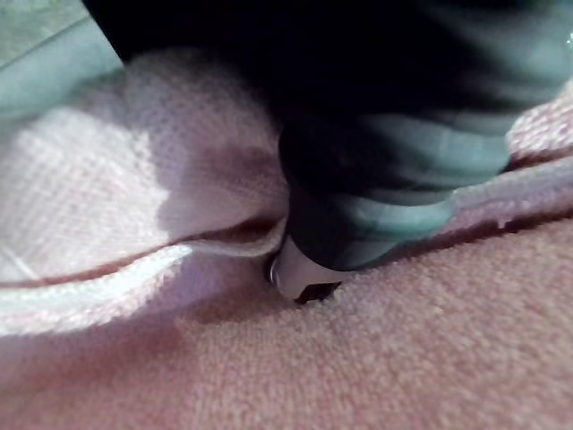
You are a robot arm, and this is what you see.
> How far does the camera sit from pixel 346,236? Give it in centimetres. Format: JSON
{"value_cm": 6.8}
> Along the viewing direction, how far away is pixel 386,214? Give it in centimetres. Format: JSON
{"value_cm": 6.6}
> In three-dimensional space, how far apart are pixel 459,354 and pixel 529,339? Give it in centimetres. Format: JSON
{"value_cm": 1.9}
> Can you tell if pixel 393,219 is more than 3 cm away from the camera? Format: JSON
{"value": true}
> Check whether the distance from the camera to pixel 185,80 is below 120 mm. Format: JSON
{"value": true}
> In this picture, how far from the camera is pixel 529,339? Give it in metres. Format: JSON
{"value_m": 0.077}
